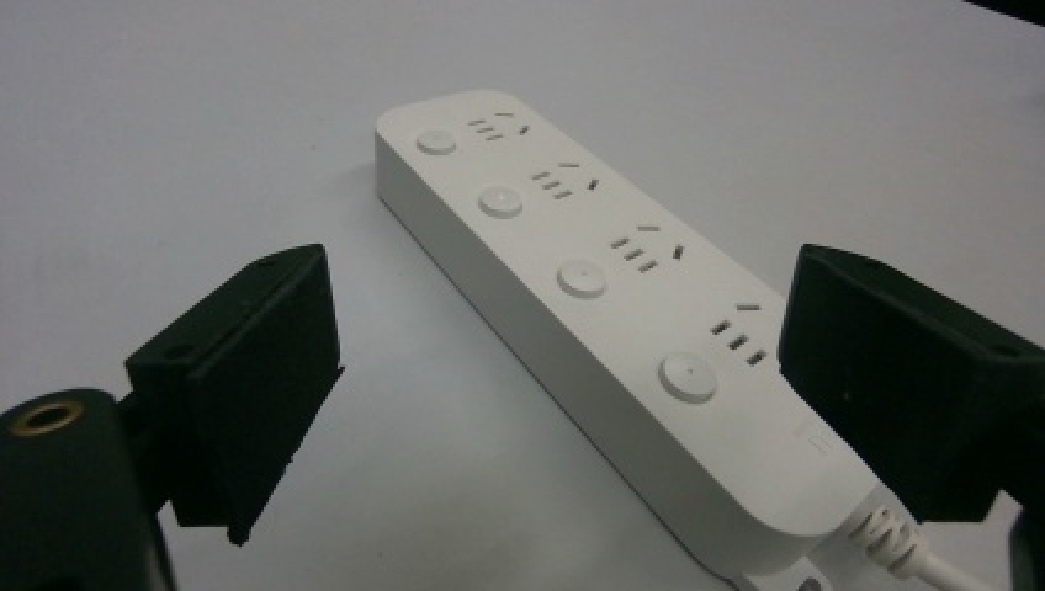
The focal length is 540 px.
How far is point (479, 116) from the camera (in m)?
0.22
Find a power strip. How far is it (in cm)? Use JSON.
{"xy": [629, 313], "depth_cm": 15.4}
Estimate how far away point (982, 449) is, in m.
0.07
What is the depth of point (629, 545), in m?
0.14
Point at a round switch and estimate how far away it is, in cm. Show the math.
Position in the image: (686, 377)
Endpoints: (667, 357), (709, 398)
Size in pixels = √((709 - 667)² + (398 - 357)²) = 59 px
Physical size ≈ 1.5 cm
Depth = focal length · physical size / size in pixels = 540 · 1.5 / 59 = 13.7 cm
